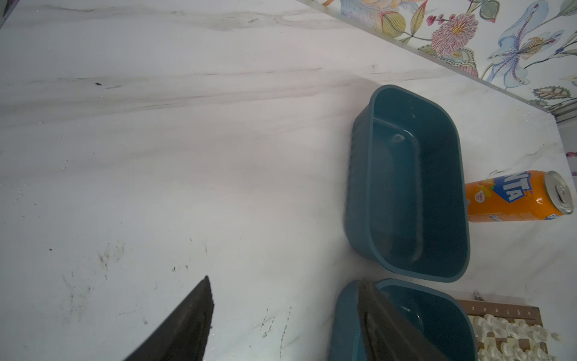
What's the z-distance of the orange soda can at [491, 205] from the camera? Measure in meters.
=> 0.315 m.
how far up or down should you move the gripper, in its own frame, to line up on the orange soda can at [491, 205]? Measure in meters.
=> 0.092 m down.
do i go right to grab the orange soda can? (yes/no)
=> Yes.
